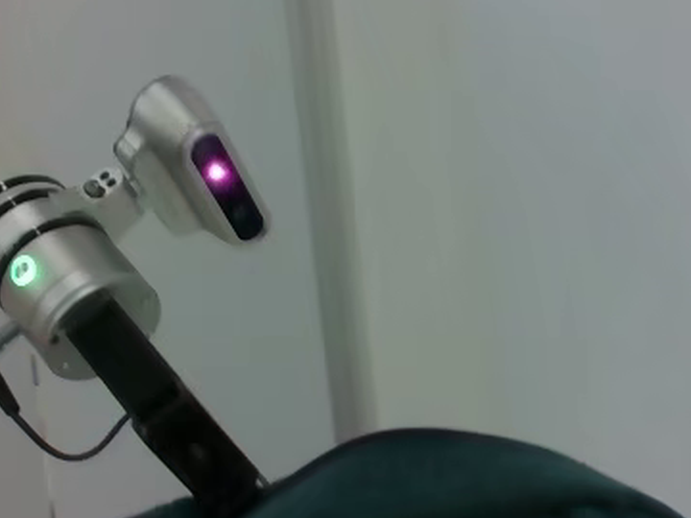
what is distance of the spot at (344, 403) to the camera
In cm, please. Roughly 143.4 centimeters.
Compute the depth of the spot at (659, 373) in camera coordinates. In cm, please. Roughly 83.5 centimeters.
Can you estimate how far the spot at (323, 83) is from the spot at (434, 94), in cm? Roughly 32.1 centimeters.
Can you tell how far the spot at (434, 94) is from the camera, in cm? Roughly 115.1 centimeters.
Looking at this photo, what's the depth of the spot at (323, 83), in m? Roughly 1.446 meters.
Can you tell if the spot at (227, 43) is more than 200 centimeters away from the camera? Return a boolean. False
